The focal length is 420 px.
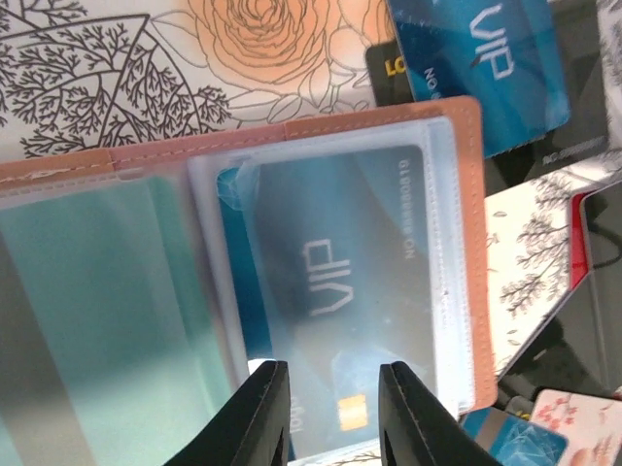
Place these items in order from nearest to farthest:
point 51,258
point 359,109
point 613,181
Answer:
point 51,258
point 359,109
point 613,181

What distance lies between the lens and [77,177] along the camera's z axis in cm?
10.3

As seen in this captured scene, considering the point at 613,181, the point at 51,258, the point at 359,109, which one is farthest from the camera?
the point at 613,181

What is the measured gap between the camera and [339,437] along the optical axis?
0.124m

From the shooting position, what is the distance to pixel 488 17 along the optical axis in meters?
0.123

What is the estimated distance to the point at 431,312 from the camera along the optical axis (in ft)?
0.402

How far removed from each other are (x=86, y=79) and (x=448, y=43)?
0.319 feet

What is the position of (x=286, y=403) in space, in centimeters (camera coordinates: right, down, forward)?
(-0.6, 4.0, 9.8)

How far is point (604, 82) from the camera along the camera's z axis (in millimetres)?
140

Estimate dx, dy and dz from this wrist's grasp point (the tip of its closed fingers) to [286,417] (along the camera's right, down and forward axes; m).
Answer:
(-0.012, 0.009, 0.003)

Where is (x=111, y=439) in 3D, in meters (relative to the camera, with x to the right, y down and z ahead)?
(-0.050, 0.051, 0.106)

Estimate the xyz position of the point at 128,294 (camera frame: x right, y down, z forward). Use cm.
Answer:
(-4.3, 1.5, 10.1)

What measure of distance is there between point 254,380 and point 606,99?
150 millimetres

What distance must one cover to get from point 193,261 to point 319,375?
0.155 ft

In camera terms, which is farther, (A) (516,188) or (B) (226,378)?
(A) (516,188)

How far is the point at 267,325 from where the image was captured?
0.368 feet

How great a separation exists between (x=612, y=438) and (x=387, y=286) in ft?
0.465

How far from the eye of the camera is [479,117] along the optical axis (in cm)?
12.4

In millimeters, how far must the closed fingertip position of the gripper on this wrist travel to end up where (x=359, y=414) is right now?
36

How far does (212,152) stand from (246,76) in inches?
0.87

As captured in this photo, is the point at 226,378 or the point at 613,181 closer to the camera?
the point at 226,378

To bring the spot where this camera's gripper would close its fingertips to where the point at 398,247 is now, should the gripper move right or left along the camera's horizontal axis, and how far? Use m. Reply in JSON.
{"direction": "right", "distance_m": 0.019}

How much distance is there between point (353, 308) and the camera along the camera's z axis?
0.383ft

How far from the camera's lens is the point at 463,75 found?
124 millimetres

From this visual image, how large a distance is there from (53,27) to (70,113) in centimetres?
1.9

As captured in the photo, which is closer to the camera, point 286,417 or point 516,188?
point 286,417

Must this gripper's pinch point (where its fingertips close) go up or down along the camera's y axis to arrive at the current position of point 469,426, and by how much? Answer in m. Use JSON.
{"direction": "down", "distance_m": 0.036}
